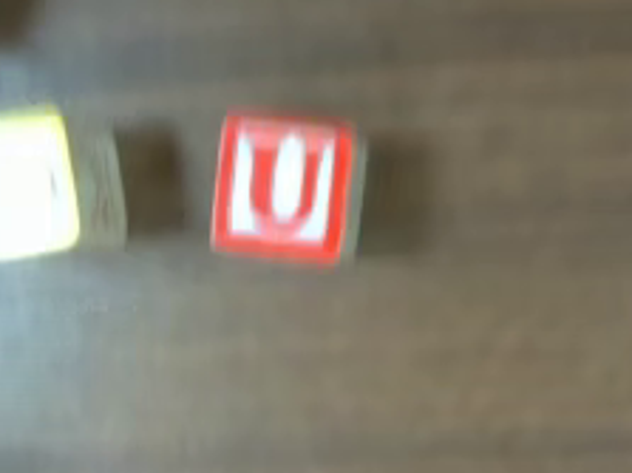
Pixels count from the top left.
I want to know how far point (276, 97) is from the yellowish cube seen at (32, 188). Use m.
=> The distance is about 0.064 m.
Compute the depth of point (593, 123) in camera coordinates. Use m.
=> About 0.227 m.
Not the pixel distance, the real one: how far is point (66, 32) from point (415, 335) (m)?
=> Just about 0.121 m.
